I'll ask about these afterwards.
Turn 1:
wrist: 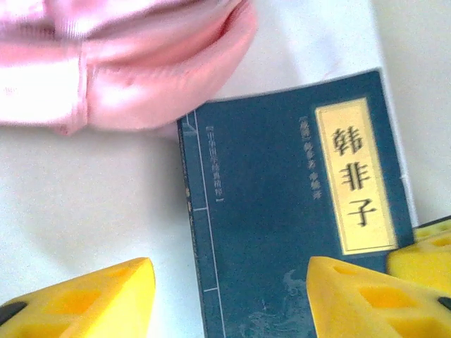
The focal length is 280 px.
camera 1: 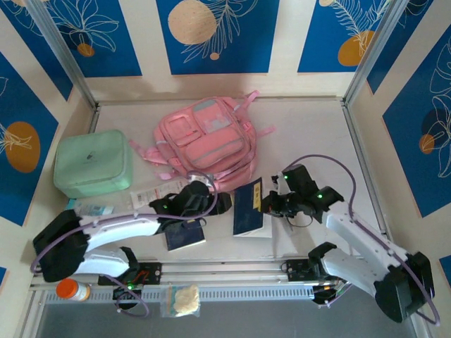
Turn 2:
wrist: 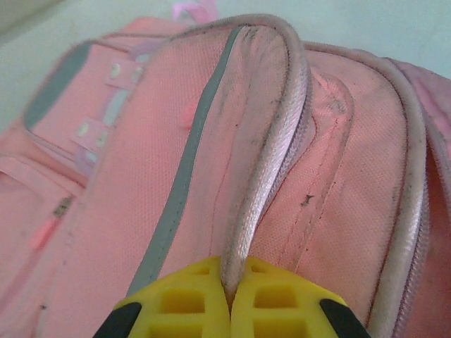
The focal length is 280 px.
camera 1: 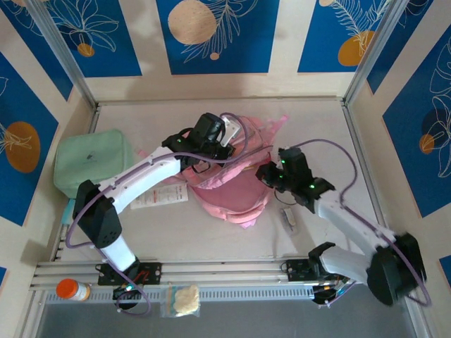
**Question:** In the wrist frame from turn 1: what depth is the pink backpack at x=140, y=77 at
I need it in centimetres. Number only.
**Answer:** 12.9

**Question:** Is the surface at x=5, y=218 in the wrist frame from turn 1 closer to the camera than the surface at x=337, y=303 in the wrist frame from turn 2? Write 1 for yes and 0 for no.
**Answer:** 0

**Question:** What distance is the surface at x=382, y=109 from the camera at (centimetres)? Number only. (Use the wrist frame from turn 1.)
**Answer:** 16.4

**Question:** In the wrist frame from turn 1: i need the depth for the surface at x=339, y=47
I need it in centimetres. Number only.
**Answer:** 42.4

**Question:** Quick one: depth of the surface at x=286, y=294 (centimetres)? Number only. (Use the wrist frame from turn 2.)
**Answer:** 7.0

